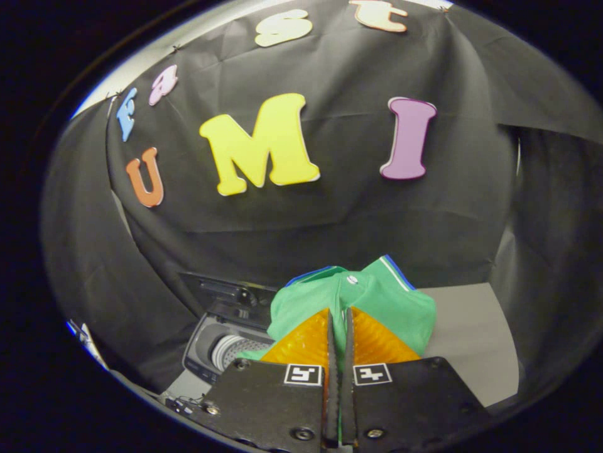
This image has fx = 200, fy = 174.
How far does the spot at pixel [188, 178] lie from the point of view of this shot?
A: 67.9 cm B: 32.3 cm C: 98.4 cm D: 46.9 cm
A
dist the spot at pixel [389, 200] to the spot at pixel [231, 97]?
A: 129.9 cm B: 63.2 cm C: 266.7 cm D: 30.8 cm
B
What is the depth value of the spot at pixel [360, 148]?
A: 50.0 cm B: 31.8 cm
A
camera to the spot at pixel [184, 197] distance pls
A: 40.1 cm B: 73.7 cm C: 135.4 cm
B
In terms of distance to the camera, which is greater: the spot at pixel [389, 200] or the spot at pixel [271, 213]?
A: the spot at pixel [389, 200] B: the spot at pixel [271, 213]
B
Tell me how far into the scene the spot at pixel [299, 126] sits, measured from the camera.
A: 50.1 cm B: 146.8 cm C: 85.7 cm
A
